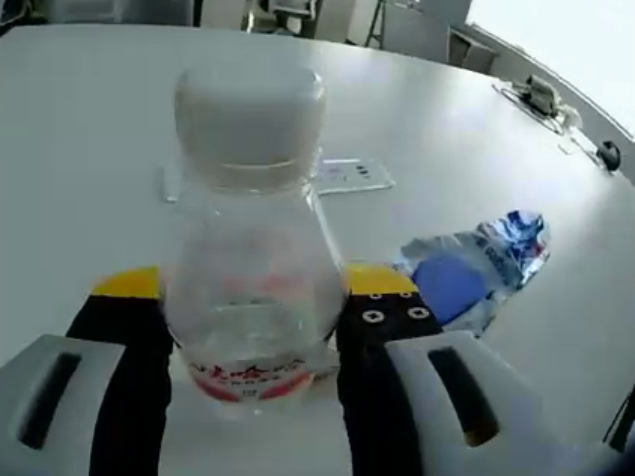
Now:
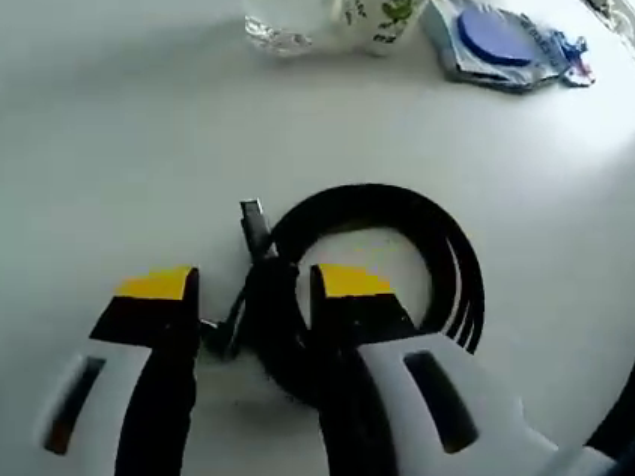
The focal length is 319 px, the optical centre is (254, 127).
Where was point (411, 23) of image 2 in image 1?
hidden
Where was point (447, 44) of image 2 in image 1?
hidden
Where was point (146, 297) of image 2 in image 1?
on the gripper
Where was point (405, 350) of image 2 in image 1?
on the gripper
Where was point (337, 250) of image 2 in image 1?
out of view
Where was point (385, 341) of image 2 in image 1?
on the gripper
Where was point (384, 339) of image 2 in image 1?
on the gripper
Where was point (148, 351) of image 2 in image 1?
on the gripper
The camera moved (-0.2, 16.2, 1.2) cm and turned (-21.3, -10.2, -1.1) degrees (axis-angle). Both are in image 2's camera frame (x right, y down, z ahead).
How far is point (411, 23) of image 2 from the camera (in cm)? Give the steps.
Same point in image 1: hidden, so can't triangulate
Depth ≈ 18.9 cm
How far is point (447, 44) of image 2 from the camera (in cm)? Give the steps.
Same point in image 1: hidden, so can't triangulate
Depth ≈ 20.6 cm
